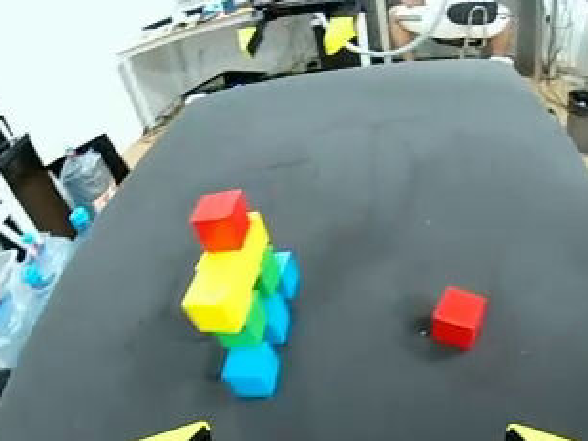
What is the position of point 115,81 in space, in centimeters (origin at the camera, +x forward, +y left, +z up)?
(266.8, 134.3, 106.4)

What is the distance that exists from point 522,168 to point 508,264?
0.534 feet

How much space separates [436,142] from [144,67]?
3033 millimetres

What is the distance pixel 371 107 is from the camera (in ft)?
2.015

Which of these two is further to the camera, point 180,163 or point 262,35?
point 180,163

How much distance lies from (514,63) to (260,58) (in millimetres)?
1996

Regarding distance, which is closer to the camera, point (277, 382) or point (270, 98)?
point (277, 382)

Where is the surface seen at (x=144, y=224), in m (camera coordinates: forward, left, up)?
(0.519, 0.203, 0.000)

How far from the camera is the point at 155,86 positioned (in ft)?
10.136

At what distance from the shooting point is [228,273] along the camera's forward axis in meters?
0.265

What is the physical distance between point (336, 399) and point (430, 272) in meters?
0.141

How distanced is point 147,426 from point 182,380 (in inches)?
1.99

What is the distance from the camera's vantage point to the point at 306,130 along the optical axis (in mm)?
602

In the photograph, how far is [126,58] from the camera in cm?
266.3

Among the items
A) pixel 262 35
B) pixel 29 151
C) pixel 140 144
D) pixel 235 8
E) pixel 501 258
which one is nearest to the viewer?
pixel 501 258

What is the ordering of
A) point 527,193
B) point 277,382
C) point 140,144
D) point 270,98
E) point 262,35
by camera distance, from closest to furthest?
point 277,382 → point 527,193 → point 262,35 → point 270,98 → point 140,144

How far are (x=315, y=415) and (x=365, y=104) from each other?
19.91 inches

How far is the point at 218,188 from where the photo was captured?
1.758 feet

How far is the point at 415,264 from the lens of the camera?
346 millimetres

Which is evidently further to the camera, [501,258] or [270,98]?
[270,98]

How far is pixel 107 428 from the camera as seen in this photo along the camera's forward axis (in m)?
0.291

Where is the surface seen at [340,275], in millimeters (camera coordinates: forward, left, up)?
(358, -42, -50)

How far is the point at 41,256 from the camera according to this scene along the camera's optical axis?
4.229 feet
